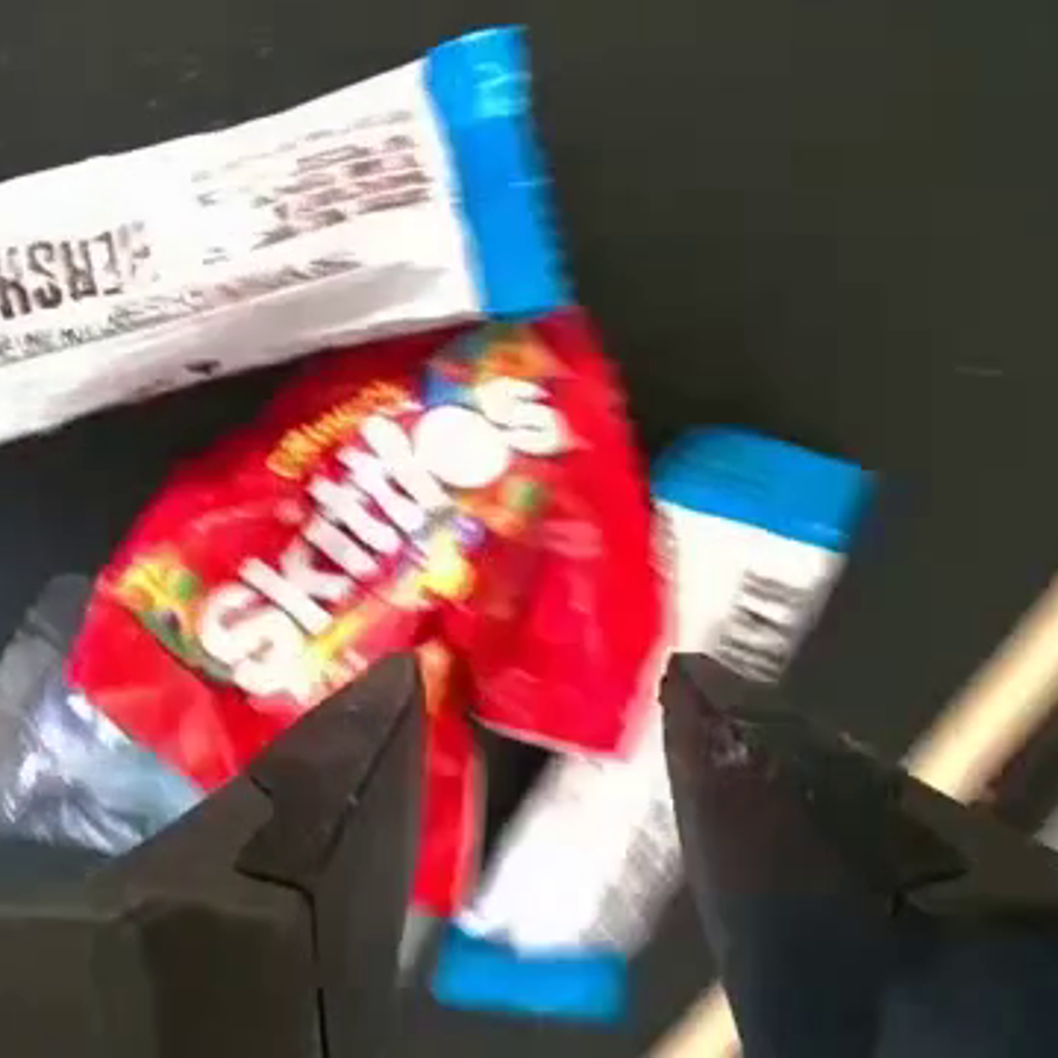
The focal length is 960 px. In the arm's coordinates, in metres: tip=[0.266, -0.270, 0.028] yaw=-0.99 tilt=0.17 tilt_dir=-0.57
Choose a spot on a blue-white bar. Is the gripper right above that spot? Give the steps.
Blue-white bar: at (724, 577)
Spot straight below the gripper: (527, 650)
Error right in the image ≈ 0.029 m
Error up in the image ≈ 0.006 m
Image right, in the arm's axes = (cos(yaw), sin(yaw)) = (cos(-0.99), sin(-0.99)) = (0.549, -0.836)
Image up, in the arm's axes = (-sin(yaw), cos(yaw)) = (0.836, 0.549)
Move = error right × image right + error up × image up = 0.029 × (0.549, -0.836) + 0.006 × (0.836, 0.549) = (0.021, -0.021) m
Goal = tip + move = (0.266, -0.270) + (0.021, -0.021) = (0.287, -0.291) m
Distance to move = √(0.021² + (-0.021)²) = 0.030 m
Lined up (within 0.02 m)? 0.030 ≥ 0.02, so no
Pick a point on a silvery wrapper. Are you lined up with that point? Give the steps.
Silvery wrapper: at (27, 753)
Spot straight below the gripper: (527, 650)
Error right in the image ≈ -0.069 m
Error up in the image ≈ -0.018 m
Image right, in the arm's axes = (cos(yaw), sin(yaw)) = (cos(-0.99), sin(-0.99)) = (0.549, -0.836)
Image up, in the arm's axes = (-sin(yaw), cos(yaw)) = (0.836, 0.549)
Move = error right × image right + error up × image up = -0.069 × (0.549, -0.836) + (-0.018) × (0.836, 0.549) = (-0.053, 0.048) m
Goal = tip + move = (0.266, -0.270) + (-0.053, 0.048) = (0.213, -0.222) m
Distance to move = √((-0.053)² + 0.048²) = 0.072 m
Lined up (within 0.02 m)? 0.072 ≥ 0.02, so no
